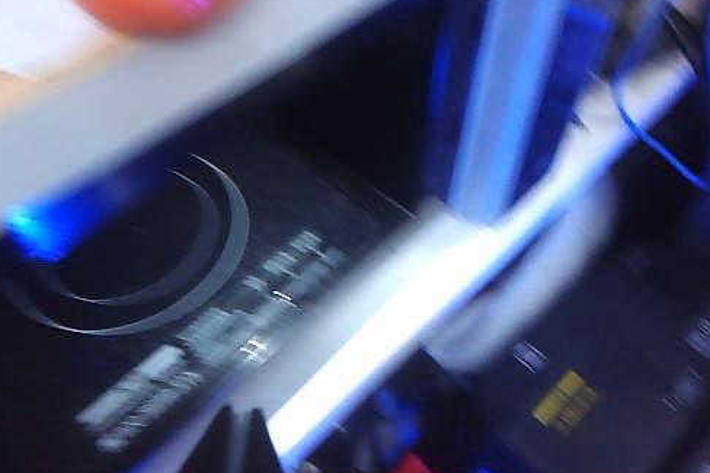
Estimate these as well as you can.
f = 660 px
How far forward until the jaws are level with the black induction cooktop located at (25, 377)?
around 21.0 cm
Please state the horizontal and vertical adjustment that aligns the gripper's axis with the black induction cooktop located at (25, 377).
15.6 cm to the left; 22.2 cm down
